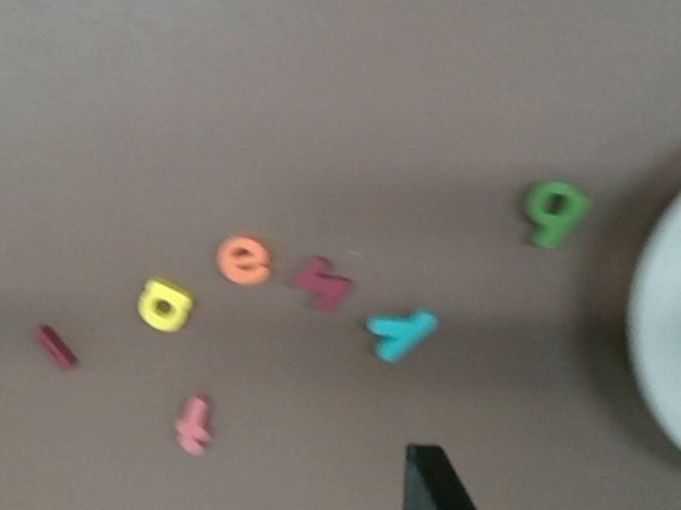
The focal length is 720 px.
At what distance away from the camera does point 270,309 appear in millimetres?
399

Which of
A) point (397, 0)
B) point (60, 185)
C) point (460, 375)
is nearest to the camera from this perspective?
point (397, 0)

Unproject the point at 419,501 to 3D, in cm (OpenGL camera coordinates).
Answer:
(1.4, -4.6, -14.1)

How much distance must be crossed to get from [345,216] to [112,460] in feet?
0.66

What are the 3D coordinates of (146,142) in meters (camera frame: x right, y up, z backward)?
(-0.105, 0.061, -0.376)

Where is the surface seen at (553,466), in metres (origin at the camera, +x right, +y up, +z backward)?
(0.114, -0.114, -0.419)

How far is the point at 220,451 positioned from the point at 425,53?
0.25 metres

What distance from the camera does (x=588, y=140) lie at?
0.38m

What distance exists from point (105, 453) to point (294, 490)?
11.4cm

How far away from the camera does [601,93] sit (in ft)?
1.21

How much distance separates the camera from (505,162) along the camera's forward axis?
37.8 cm

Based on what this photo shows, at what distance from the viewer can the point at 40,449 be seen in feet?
1.38

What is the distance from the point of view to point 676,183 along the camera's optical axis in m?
0.38

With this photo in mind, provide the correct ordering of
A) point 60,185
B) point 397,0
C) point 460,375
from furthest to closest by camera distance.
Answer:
1. point 460,375
2. point 60,185
3. point 397,0

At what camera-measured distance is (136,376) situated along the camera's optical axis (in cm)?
41.0

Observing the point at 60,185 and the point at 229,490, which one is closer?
the point at 60,185

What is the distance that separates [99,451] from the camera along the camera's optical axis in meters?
0.42

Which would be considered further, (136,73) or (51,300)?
(51,300)

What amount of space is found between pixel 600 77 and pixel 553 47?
0.089ft

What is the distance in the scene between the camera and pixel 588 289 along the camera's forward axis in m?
0.39

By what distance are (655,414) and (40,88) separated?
358 millimetres

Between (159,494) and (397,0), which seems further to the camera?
(159,494)

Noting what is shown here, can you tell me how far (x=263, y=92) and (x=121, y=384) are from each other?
7.34 inches
